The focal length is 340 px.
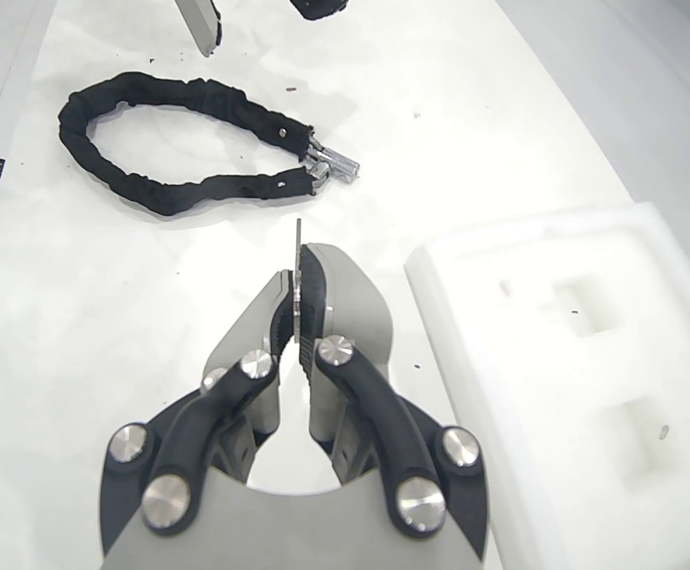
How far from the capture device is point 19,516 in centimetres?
17.9

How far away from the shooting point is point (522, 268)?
0.252 metres

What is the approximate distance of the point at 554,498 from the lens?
7.83 inches

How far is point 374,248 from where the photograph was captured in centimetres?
28.4

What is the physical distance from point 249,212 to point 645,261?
314 mm

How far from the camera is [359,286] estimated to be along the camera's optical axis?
10.6 cm

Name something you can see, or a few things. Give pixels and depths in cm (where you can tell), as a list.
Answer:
- lock cylinder (337, 162): 29.5 cm
- thin flat key (298, 238)

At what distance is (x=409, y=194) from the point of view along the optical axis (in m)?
0.310

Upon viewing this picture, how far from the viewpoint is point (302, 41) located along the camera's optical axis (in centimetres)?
37.9

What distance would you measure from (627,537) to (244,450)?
24.4 centimetres

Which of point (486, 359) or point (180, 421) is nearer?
point (180, 421)

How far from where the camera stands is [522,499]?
19.5cm

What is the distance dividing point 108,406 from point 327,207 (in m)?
0.223

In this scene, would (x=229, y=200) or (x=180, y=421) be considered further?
(x=229, y=200)

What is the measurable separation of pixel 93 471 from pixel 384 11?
56.7cm

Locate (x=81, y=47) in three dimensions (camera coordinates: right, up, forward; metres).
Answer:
(-0.312, 0.282, 0.338)

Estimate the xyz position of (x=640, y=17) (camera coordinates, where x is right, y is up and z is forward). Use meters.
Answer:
(1.605, 1.426, 1.747)

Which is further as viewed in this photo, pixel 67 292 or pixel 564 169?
pixel 564 169
